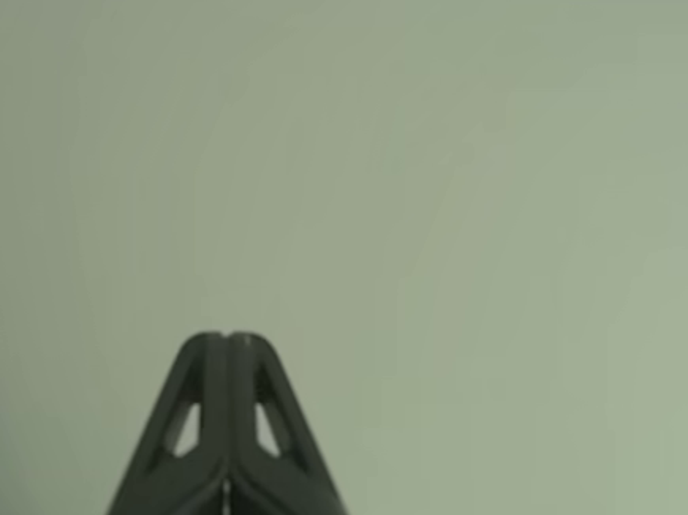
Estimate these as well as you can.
(1) Find the depth of the surface at (116, 305).
Solution: around 67.4 cm
(2) From this vantage point, how far off is the surface at (427, 274)?
Solution: around 67.4 cm
(3) Distance of the surface at (405, 185) from the lens?
Solution: around 62.9 cm
(4) In this picture, how far from the camera is the surface at (225, 310)?
Solution: around 68.3 cm
(5) How far is the surface at (427, 274) from the surface at (669, 97)?
Solution: around 21.6 cm
